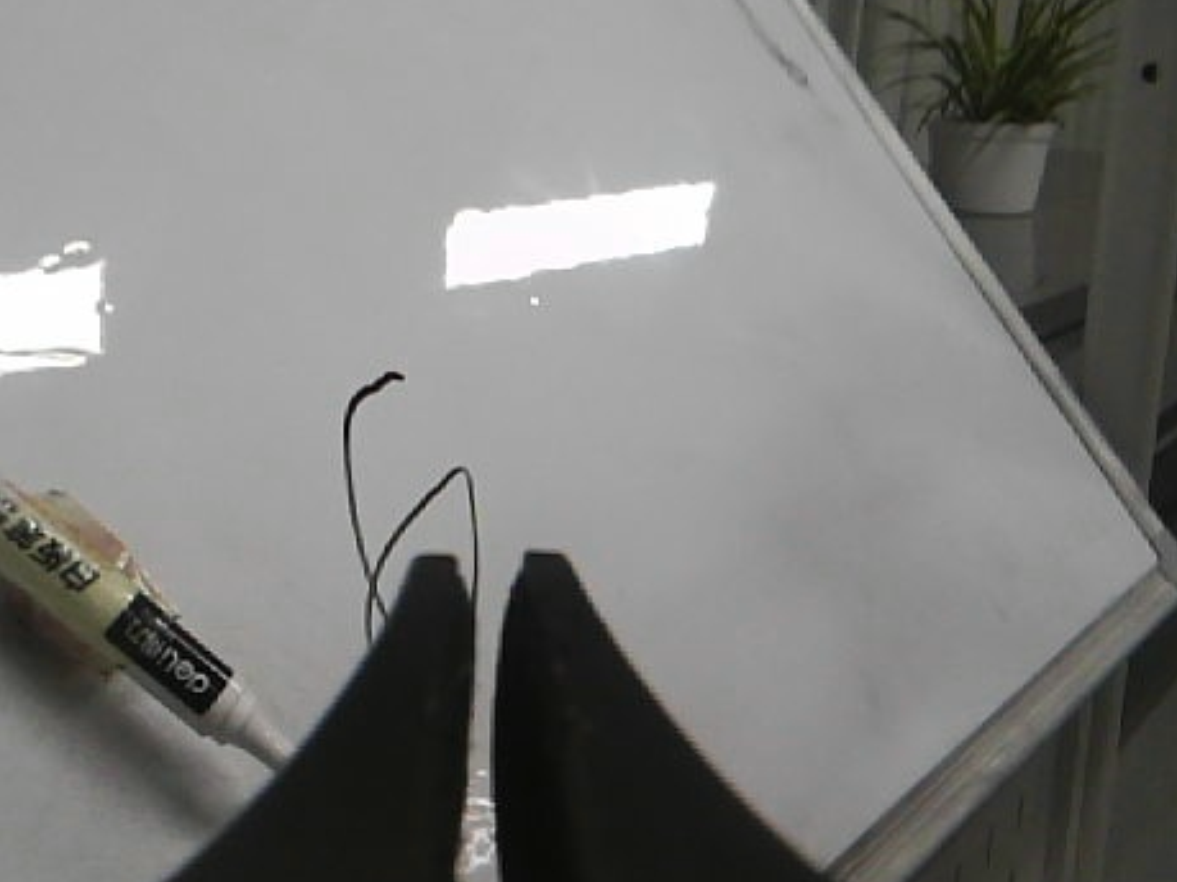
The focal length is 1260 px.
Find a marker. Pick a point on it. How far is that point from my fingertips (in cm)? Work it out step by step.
Where the fingertips would meet: pixel (487, 643), depth: about 11.6 cm
Marker: pixel (75, 573), depth: about 27.4 cm
Forward = object depth - fingertip depth = 27.4 - 11.6 = 15.8 cm
Right of the fingertips: about -8.9 cm
Down from the fingertips: about 2.9 cm
Total distance = sqrt(forward^2 + right^2 + down^2) = sqrt(15.8^2 + (-8.9)^2 + 2.9^2) = 18.4 cm
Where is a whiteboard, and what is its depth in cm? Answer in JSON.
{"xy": [144, 80], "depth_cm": 39.3}
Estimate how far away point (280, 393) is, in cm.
36.2
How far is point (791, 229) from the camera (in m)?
0.581
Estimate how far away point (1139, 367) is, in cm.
66.0
